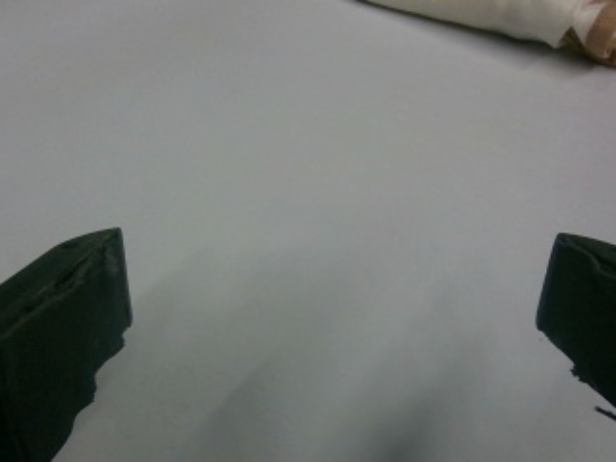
- how far away is the garment @ (532,22) from the camera in this shot
(1) 164 mm (2) 249 mm (3) 108 mm
- (2) 249 mm
- How far into the scene is the spot at (77,428), counting from the camera?
(1) 115 mm (2) 80 mm
- (1) 115 mm
- What is the range offset of the spot at (243,258) behind the spot at (203,426)?
(1) 16 mm (2) 10 mm (3) 24 mm (4) 36 mm
- (4) 36 mm
- Depth estimate for the spot at (513,208), please.
(1) 173 mm (2) 98 mm
- (1) 173 mm
- Estimate depth: the spot at (480,87).
(1) 226 mm (2) 440 mm
- (1) 226 mm
- Quick one: the spot at (437,104) or the spot at (328,33), which is farther out from the camera?
(1) the spot at (328,33) (2) the spot at (437,104)
- (1) the spot at (328,33)
- Say how far the garment @ (532,22) is from the spot at (203,426).
(1) 170 mm (2) 275 mm
- (2) 275 mm
